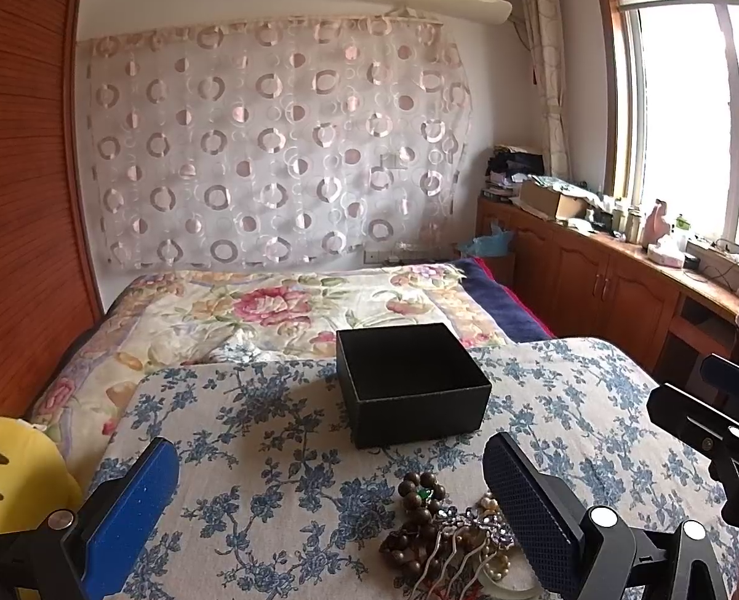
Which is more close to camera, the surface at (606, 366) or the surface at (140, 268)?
the surface at (606, 366)
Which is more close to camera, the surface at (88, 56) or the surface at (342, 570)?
the surface at (342, 570)
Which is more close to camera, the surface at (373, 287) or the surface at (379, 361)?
the surface at (379, 361)
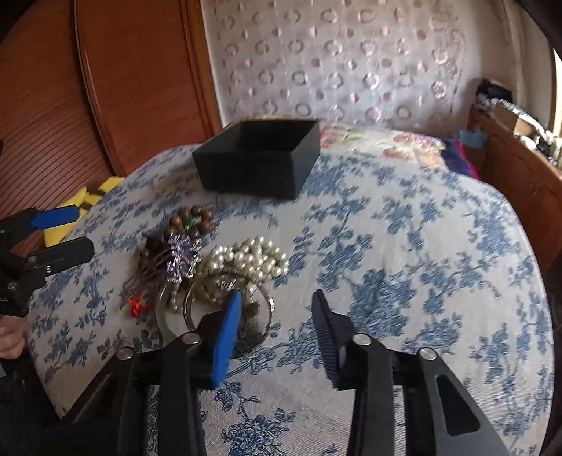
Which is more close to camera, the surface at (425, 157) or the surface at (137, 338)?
the surface at (137, 338)
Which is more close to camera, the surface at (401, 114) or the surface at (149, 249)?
the surface at (149, 249)
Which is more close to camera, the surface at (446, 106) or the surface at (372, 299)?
the surface at (372, 299)
